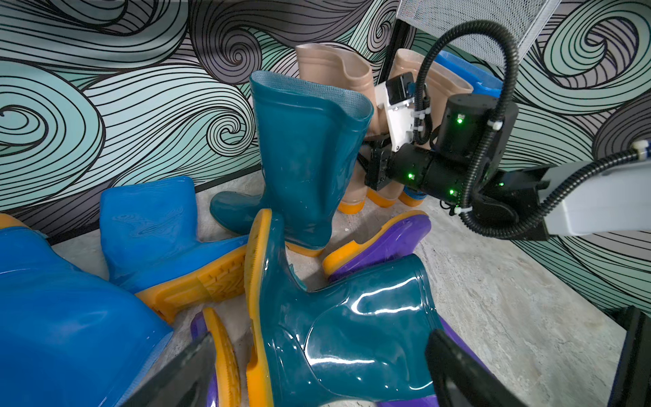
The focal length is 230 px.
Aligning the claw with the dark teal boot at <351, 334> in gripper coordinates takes 0.04 m to the right and 0.19 m down.
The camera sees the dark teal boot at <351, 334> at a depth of 0.30 m.
